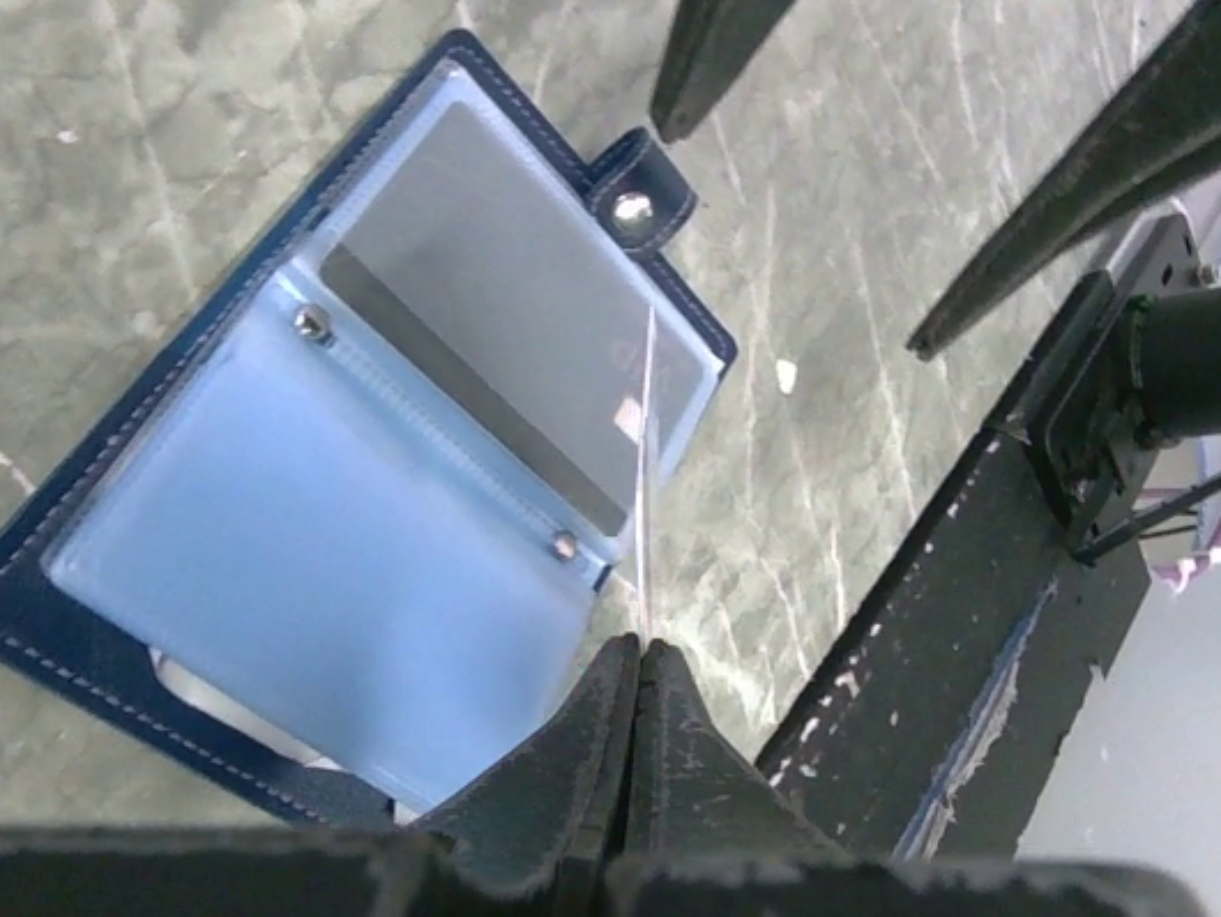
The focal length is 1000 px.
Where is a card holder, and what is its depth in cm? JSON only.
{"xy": [328, 524], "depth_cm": 18.2}
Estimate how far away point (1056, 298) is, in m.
0.411
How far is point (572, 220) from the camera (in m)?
0.223
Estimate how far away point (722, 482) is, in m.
0.271
